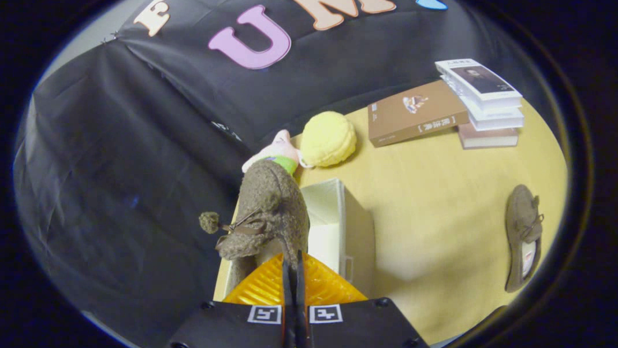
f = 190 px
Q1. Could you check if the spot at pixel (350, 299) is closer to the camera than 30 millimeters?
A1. no

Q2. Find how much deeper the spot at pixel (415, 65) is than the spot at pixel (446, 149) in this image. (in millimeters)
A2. 151 millimeters

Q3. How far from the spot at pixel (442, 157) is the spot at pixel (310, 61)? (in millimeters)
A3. 573 millimeters

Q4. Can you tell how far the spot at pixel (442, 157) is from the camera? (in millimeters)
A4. 351 millimeters

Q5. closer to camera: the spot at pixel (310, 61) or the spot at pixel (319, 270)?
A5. the spot at pixel (319, 270)

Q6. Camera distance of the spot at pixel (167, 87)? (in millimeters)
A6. 632 millimeters

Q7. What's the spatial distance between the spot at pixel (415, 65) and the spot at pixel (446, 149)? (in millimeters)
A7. 431 millimeters

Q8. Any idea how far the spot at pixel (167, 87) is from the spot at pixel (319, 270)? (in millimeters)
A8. 1032 millimeters

